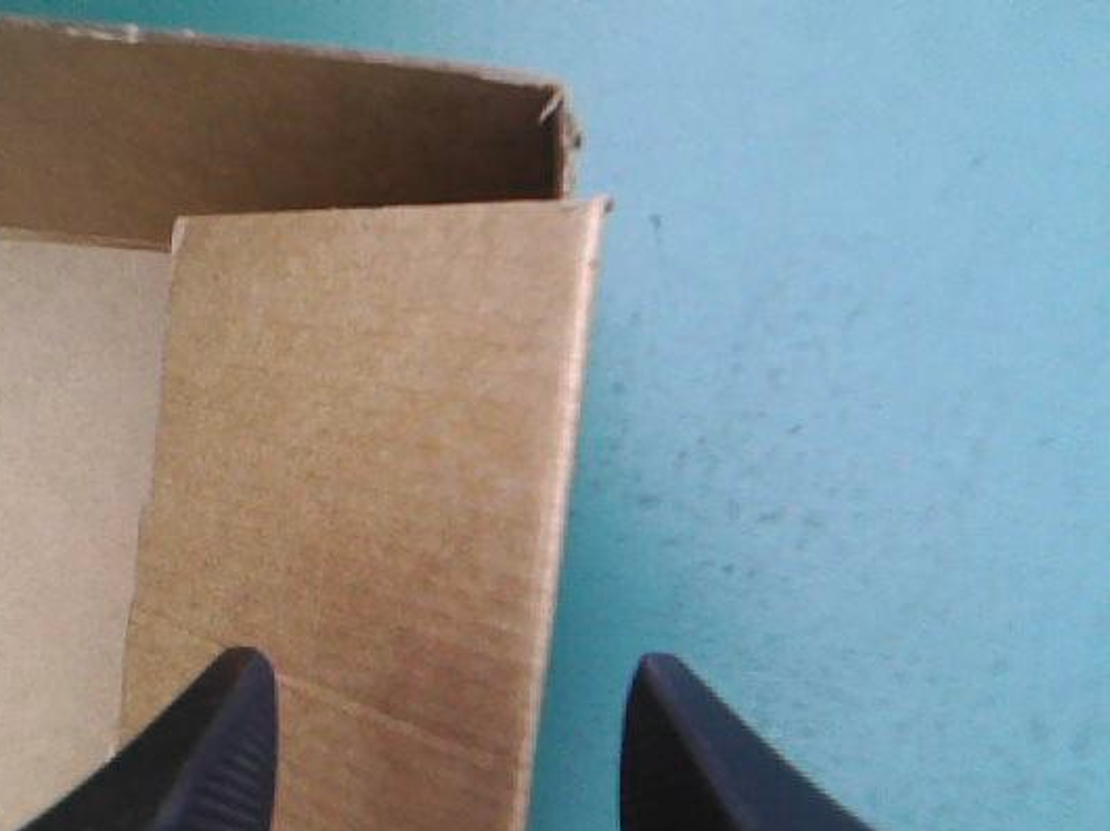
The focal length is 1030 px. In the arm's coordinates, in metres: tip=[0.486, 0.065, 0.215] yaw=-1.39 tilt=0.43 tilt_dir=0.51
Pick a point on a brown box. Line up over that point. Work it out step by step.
Brown box: pixel (24, 214)
Spot straight below the gripper: (520, 608)
Gap right in the picture ≈ -0.122 m
Gap up in the picture ≈ 0.094 m
Picture right, in the arm's axes = (cos(yaw), sin(yaw)) = (cos(-1.39), sin(-1.39)) = (0.180, -0.984)
Picture up, in the arm's axes = (-sin(yaw), cos(yaw)) = (0.984, 0.180)
Move = gap right × picture right + gap up × picture up = -0.122 × (0.180, -0.984) + 0.094 × (0.984, 0.180) = (0.071, 0.137) m
New position = tip + move = (0.486, 0.065) + (0.071, 0.137) = (0.557, 0.202) m
Distance to move = √(0.071² + 0.137²) = 0.154 m
Lined up to begin with (within 0.02 m)? 0.154 ≥ 0.02, so no
